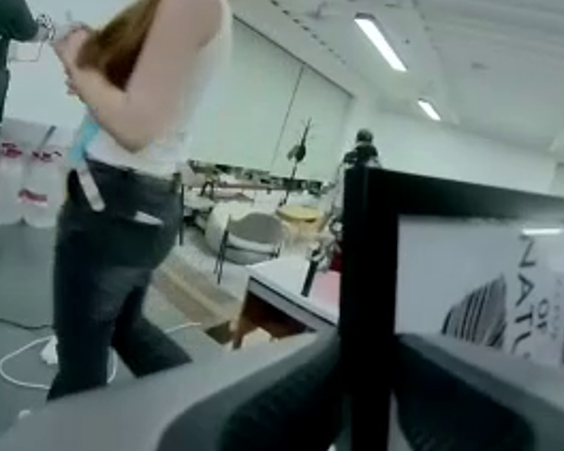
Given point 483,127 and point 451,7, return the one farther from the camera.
Point 483,127

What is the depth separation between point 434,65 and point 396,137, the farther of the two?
1.73 m

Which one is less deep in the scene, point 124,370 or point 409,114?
Point 124,370

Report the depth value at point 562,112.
2.97 m

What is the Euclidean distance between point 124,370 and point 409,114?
5.18 m

